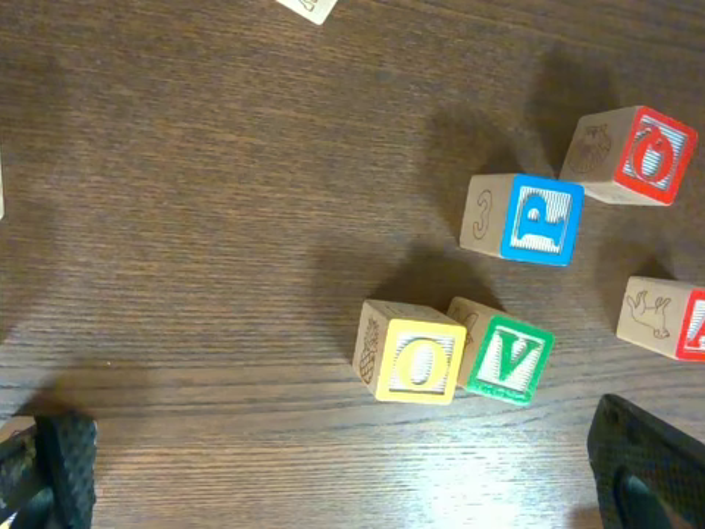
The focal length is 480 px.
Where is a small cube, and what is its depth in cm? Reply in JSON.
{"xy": [680, 318], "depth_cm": 19.3}
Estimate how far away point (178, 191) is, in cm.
17.2
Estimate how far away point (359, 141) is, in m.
0.183
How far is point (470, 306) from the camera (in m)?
0.187
